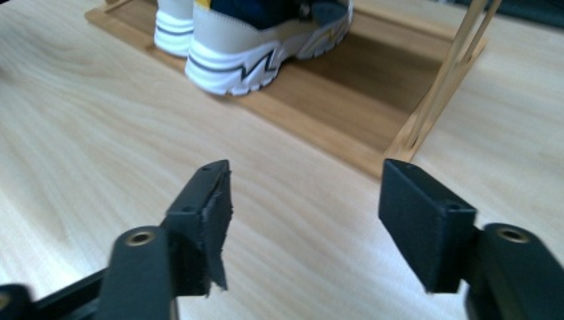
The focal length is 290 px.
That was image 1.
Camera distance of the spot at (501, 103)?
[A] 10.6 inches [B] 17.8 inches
[A] 10.6 inches
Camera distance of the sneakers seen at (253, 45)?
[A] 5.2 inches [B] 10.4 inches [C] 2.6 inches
[B] 10.4 inches
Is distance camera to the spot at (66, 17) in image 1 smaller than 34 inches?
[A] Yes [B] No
[A] Yes
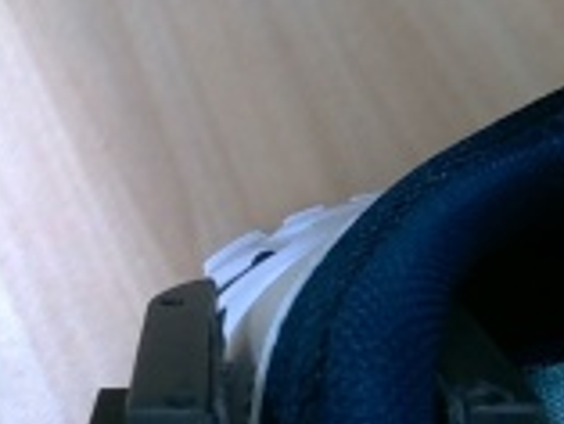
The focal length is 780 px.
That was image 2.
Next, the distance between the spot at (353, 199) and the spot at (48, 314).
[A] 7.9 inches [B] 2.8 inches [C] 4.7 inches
[B] 2.8 inches
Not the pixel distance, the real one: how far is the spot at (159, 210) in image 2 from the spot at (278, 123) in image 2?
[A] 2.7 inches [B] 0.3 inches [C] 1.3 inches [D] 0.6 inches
[C] 1.3 inches
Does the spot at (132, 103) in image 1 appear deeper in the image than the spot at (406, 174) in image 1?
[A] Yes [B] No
[A] Yes
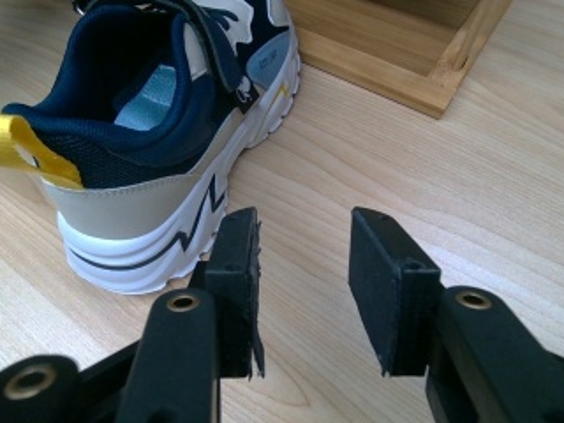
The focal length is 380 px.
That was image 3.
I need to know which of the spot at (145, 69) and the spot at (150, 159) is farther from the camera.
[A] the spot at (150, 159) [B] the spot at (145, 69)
[B] the spot at (145, 69)
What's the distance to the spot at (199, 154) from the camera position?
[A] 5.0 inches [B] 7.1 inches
[B] 7.1 inches
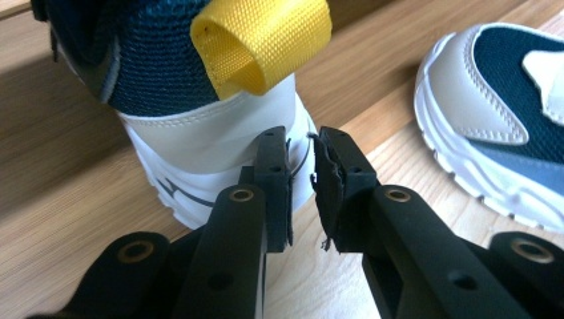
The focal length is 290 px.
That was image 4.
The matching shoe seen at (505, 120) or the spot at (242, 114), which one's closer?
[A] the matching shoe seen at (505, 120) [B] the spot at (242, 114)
[B] the spot at (242, 114)
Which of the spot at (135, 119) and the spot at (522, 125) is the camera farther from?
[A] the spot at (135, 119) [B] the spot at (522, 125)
[B] the spot at (522, 125)
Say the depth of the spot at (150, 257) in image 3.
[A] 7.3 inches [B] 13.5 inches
[A] 7.3 inches
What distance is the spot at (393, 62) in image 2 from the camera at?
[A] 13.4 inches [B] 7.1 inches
[B] 7.1 inches
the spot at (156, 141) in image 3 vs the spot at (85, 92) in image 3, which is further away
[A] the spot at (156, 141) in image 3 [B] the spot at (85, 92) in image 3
[B] the spot at (85, 92) in image 3
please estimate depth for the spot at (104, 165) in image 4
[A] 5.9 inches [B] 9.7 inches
[A] 5.9 inches
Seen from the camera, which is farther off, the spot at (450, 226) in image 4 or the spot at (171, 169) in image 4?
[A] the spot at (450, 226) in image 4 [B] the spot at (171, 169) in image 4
[A] the spot at (450, 226) in image 4
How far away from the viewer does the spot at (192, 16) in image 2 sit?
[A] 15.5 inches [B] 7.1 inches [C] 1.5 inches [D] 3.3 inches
[B] 7.1 inches
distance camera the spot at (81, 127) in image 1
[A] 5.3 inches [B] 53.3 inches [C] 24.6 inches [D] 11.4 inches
[D] 11.4 inches
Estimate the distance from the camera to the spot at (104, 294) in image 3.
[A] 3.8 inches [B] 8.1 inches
[B] 8.1 inches
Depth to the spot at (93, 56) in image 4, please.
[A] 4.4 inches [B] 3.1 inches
[B] 3.1 inches
